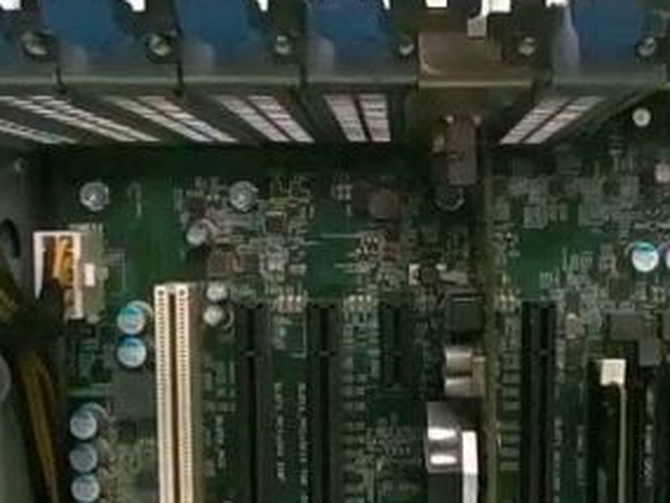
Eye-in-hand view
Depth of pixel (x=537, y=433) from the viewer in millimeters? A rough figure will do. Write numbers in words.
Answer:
two hundred sixty millimetres
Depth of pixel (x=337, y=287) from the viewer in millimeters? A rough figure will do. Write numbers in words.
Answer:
two hundred sixty-eight millimetres
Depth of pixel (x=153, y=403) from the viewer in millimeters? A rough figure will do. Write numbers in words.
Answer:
two hundred sixty-seven millimetres
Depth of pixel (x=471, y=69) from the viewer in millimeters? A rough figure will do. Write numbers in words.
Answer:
one hundred fifty-six millimetres
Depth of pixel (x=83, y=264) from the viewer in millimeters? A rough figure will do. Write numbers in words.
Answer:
two hundred fifty-four millimetres
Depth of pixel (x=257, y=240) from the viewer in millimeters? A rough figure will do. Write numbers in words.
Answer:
two hundred seventy millimetres
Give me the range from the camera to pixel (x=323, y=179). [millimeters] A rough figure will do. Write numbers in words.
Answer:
two hundred sixty-eight millimetres
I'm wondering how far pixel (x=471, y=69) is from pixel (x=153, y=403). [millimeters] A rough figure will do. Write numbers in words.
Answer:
one hundred fifty-two millimetres
